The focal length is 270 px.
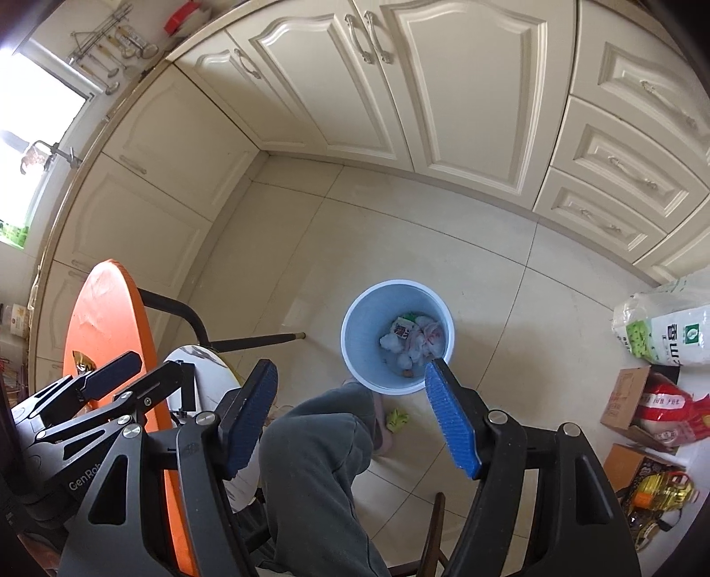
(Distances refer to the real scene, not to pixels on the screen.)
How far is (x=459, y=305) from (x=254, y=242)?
82.9 centimetres

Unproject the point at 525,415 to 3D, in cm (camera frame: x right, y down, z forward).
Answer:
(49.4, 34.8, 59.6)

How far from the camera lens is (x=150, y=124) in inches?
25.50

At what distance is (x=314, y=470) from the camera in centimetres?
32.6

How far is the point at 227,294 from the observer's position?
1.06 m

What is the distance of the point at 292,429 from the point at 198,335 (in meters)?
0.29

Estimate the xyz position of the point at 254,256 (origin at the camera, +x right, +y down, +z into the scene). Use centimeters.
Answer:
(-38.5, -14.0, 106.3)

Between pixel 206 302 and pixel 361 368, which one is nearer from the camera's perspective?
pixel 361 368

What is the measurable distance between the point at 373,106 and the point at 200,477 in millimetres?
767

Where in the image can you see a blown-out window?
[27, 146]

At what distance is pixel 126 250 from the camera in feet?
2.59

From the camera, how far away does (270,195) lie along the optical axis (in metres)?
1.13

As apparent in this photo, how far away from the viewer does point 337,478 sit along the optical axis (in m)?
0.36

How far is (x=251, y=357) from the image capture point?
3.120 ft

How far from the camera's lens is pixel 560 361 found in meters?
0.59

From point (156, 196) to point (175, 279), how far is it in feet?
1.27

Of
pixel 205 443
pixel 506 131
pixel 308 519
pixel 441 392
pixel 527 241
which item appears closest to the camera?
pixel 205 443

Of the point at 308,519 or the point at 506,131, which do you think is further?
the point at 506,131
